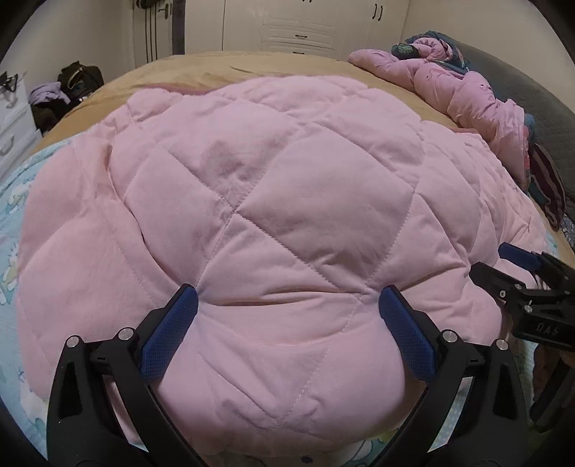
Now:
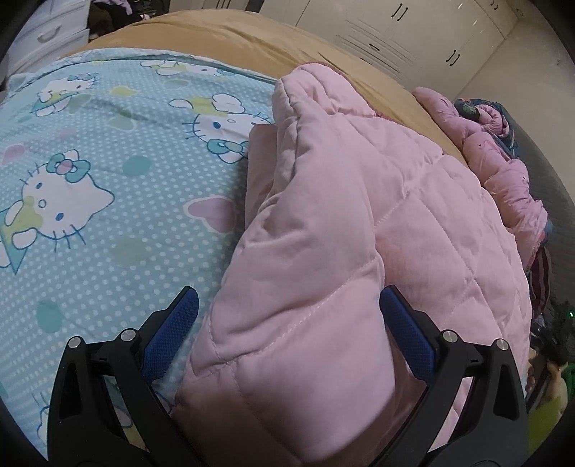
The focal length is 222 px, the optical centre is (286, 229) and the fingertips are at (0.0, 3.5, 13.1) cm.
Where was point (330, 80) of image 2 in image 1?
[134, 101]
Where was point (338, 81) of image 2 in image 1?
[145, 96]
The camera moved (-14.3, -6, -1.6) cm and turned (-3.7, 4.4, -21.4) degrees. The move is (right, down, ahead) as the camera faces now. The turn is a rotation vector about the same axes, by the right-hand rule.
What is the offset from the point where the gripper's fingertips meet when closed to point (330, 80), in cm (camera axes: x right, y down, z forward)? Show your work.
In image 1: (134, 101)
Lens distortion: too large to triangulate
Depth by eye ≈ 14.6 cm
Right of the camera ≈ 3.5 cm
Down from the camera ≈ -11.9 cm
Offset = (right, down, depth) - fingertips = (3.5, -11.9, 14.6) - (0.0, 3.5, 13.1) = (3.5, -15.4, 1.5) cm
Between the fingers? no
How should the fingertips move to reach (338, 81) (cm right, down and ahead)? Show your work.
In image 1: (145, 96)
Lens distortion: too large to triangulate
Depth by eye ≈ 15.1 cm
Right of the camera ≈ 4.3 cm
Down from the camera ≈ -12.3 cm
Offset = (right, down, depth) - fingertips = (4.3, -12.3, 15.1) - (0.0, 3.5, 13.1) = (4.3, -15.8, 2.0) cm
Between the fingers? no
